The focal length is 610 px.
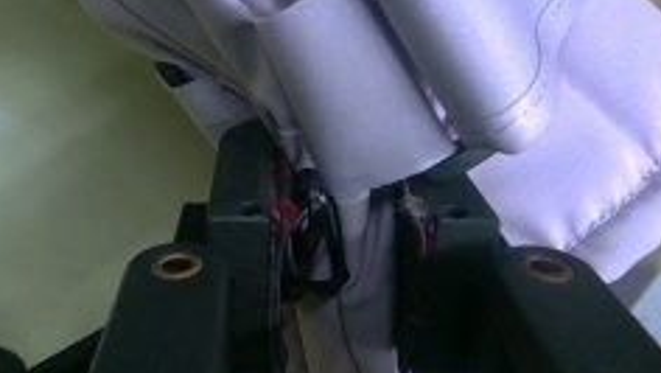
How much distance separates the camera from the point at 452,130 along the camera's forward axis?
3.26 inches

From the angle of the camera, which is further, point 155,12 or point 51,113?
point 51,113

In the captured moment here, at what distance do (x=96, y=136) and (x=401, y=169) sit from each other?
11.1cm

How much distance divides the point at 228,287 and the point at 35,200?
107 millimetres

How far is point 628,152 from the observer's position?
0.407ft

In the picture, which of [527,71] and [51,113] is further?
[51,113]

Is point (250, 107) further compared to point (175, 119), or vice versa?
point (175, 119)

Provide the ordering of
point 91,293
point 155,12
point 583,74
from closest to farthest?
1. point 155,12
2. point 583,74
3. point 91,293

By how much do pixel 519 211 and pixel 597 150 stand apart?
0.081ft

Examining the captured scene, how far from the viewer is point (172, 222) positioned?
0.553 feet

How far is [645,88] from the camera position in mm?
124

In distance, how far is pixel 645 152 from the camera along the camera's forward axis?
125 millimetres

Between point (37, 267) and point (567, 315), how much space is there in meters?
0.130

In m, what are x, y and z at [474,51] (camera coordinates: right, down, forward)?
(0.017, -0.017, 0.076)

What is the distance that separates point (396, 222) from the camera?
8.8 centimetres

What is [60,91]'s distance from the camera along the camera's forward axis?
6.38 inches

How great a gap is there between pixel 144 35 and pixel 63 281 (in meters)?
0.087

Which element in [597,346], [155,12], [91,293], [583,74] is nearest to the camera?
[597,346]

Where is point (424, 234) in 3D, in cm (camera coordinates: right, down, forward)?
(1.2, 0.6, 8.1)

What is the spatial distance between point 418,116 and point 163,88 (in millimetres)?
114

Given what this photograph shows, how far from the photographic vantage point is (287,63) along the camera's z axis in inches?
3.12

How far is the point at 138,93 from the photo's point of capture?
0.172m

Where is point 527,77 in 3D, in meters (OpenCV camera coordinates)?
(0.025, -0.014, 0.078)
